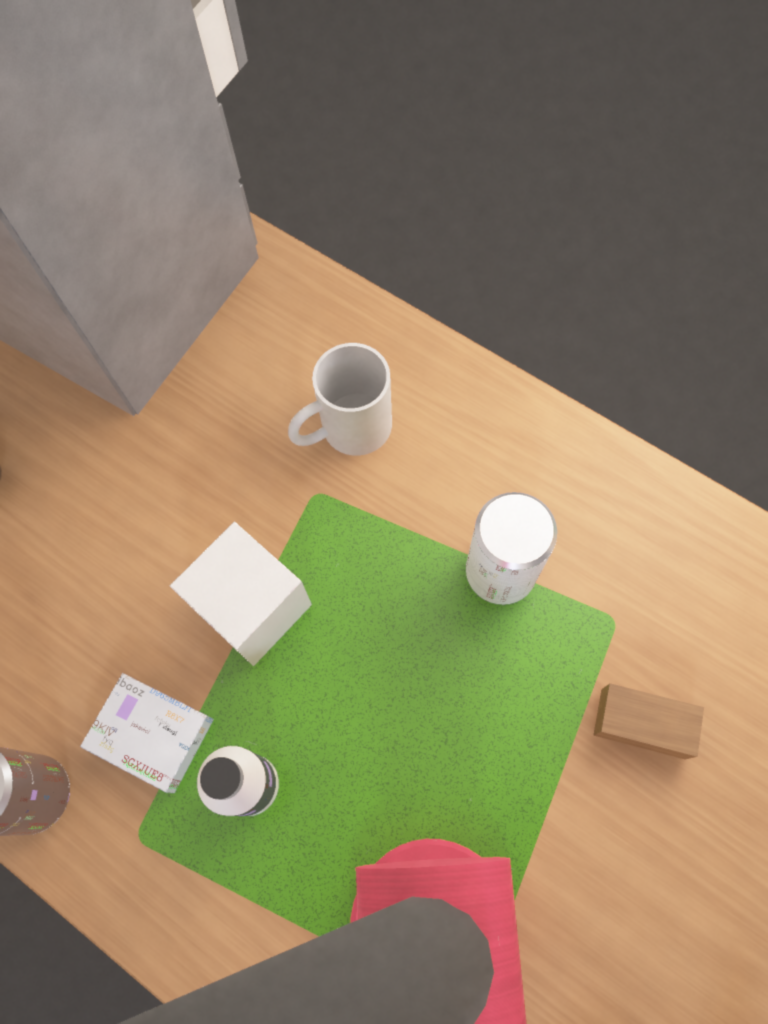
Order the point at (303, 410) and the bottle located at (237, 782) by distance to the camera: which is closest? The bottle located at (237, 782) is the nearer one.
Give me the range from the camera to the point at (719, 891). Looks like 0.693 meters.
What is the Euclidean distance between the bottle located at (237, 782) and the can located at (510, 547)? Roughly 0.273 meters in a straight line.
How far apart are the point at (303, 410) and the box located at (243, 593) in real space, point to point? The distance is about 0.175 meters.
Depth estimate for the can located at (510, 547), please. Approximately 0.671 meters.
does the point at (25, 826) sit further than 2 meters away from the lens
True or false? False.
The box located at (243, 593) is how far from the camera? Approximately 0.706 meters.
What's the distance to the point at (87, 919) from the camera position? Around 0.698 meters.
